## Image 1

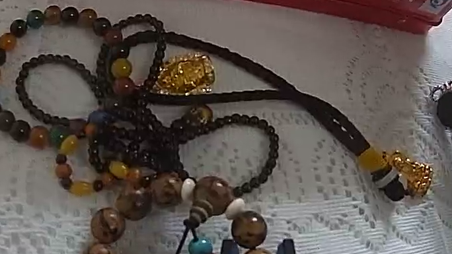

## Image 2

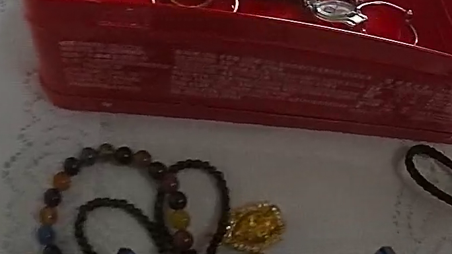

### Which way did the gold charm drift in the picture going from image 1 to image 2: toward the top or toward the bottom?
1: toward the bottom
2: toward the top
1

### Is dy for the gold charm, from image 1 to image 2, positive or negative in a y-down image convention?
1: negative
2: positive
2

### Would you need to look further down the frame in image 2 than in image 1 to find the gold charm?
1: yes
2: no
1

